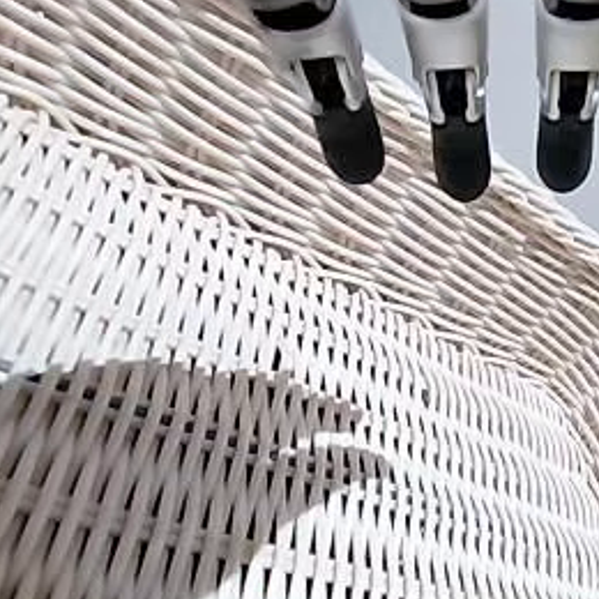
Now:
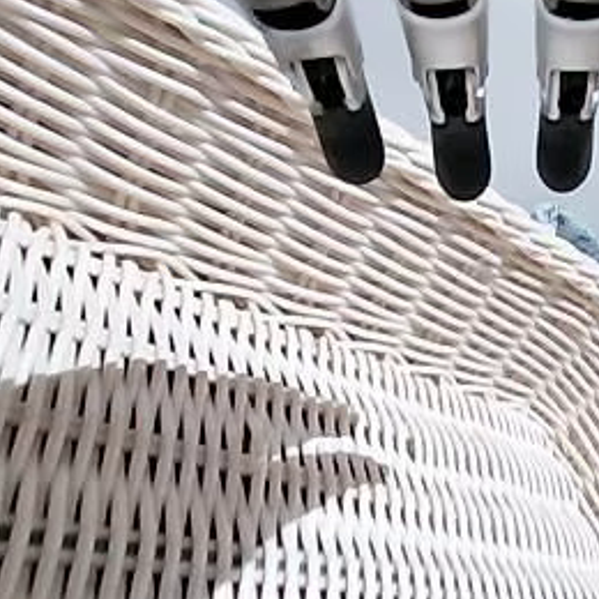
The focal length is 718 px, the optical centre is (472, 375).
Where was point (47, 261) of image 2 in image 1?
[124, 194]
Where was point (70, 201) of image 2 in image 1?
[148, 149]
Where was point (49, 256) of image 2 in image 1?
[127, 191]
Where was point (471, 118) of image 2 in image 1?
on the gripper
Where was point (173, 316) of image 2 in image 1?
[226, 255]
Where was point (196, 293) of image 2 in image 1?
[248, 240]
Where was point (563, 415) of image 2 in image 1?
[581, 397]
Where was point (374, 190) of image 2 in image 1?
[409, 161]
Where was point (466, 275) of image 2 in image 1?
[492, 250]
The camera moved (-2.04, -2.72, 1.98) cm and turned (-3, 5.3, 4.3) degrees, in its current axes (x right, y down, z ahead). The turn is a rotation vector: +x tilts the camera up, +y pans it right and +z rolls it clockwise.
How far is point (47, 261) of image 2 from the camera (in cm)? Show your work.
In image 1: (124, 194)
Lens distortion: small
With the camera's turn undone = (124, 194) rotated by (3, -5.3, -4.3) degrees = (17, 174)
Disparity in y = 174 - 261 = -87 px
Pixels from centre = 174 - 375 = -201 px
Depth = (focal length * move down - pixels from centre * move ahead) / disparity = (718 * (-2.72) - (-201) * 1.98) / (-87) = (-1952.96 - (-397.98)) / (-87) = -1554.98 / (-87) = 17.9 cm
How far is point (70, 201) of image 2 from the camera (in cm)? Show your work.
In image 1: (148, 149)
Lens distortion: small
With the camera's turn undone = (148, 149) rotated by (3, -5.3, -4.3) degrees = (39, 124)
Disparity in y = 124 - 201 = -77 px
Pixels from centre = 124 - 375 = -251 px
Depth = (focal length * move down - pixels from centre * move ahead) / disparity = (718 * (-2.72) - (-251) * 1.98) / (-77) = (-1952.96 - (-496.98)) / (-77) = -1455.98 / (-77) = 18.9 cm
